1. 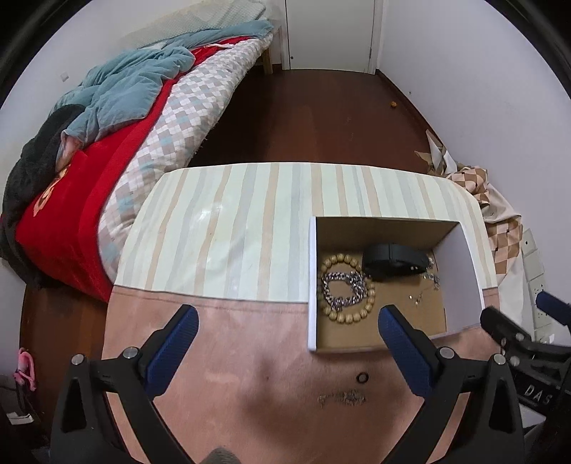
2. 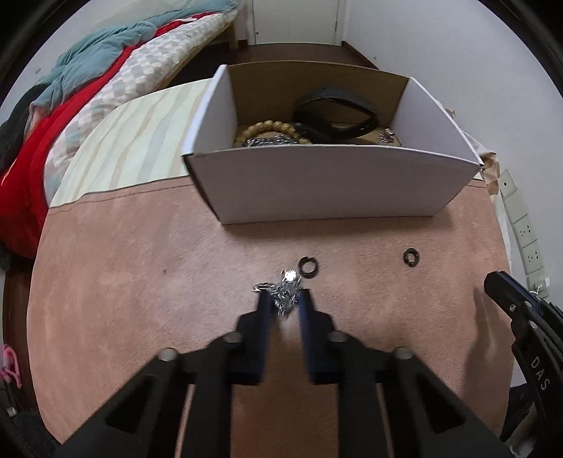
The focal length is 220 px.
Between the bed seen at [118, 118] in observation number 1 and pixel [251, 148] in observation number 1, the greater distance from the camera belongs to pixel [251, 148] in observation number 1.
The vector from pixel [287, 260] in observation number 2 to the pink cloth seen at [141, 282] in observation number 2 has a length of 4.4 in.
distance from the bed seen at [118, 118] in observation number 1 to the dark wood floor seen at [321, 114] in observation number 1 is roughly 45.3 in
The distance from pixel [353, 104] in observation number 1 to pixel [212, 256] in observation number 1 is 59.0 in.
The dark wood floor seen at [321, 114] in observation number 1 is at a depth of 47.0 in.
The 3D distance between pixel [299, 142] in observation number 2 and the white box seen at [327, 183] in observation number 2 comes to 3.4 in.
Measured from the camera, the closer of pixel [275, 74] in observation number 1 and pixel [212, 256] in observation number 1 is pixel [212, 256] in observation number 1.
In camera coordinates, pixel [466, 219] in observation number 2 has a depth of 6.1 in.
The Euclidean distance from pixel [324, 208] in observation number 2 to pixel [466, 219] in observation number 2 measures 6.0 in.
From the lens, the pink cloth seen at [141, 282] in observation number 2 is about 5.3 in away.
